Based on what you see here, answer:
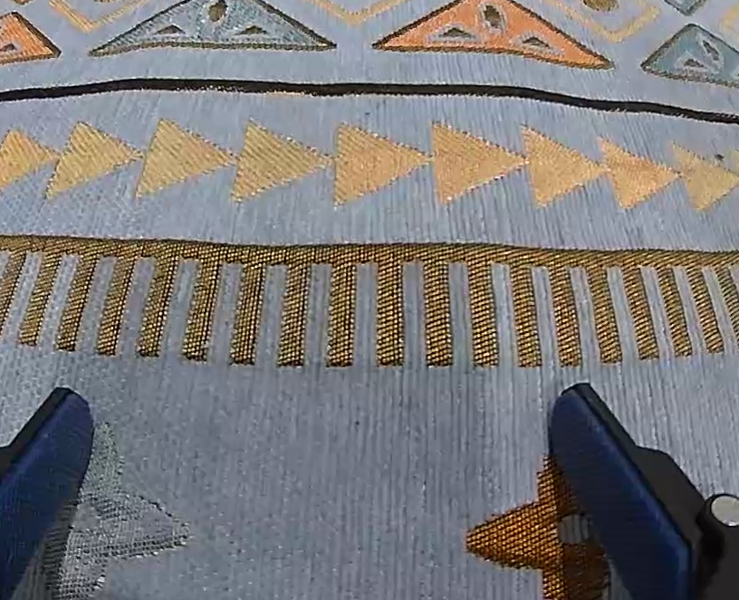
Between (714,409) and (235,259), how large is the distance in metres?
0.124

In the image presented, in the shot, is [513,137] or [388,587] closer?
[388,587]

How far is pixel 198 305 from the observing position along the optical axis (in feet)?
0.406

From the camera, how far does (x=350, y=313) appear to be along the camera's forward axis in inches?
4.95

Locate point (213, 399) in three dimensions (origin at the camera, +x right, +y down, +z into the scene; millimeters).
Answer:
(-33, 22, 114)

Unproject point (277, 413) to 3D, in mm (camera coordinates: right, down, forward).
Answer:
(-19, 24, 114)

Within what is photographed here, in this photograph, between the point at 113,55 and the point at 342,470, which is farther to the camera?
the point at 113,55

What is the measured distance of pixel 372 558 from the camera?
0.101 m

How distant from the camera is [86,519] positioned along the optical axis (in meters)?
0.099

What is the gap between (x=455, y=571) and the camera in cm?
10.0

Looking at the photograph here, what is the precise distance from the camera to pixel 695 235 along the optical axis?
0.142 m

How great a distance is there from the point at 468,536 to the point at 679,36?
0.208m

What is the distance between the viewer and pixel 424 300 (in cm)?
12.8

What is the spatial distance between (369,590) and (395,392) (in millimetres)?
42

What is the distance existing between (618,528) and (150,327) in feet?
0.344

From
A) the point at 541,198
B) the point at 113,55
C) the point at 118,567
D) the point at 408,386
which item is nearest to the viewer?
the point at 118,567

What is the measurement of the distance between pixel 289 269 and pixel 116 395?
0.049m

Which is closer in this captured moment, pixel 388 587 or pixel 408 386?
pixel 388 587

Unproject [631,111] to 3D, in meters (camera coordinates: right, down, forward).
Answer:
(0.089, -0.060, 0.165)

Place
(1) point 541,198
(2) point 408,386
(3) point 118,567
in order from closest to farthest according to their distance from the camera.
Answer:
1. (3) point 118,567
2. (2) point 408,386
3. (1) point 541,198

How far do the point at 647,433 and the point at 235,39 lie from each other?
0.558ft

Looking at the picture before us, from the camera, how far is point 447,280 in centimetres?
13.1

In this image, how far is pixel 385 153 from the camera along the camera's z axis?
149 mm
